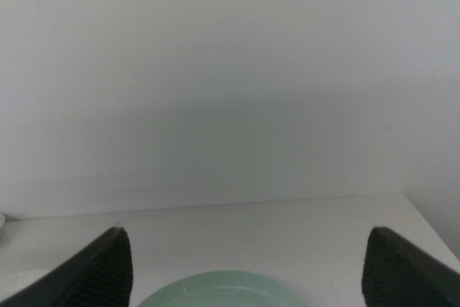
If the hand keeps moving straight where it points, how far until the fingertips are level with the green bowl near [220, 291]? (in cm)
approximately 25.9 cm
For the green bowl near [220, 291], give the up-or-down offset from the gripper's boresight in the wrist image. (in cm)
22.5 cm down
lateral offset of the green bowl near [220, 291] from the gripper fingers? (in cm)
1.4 cm left
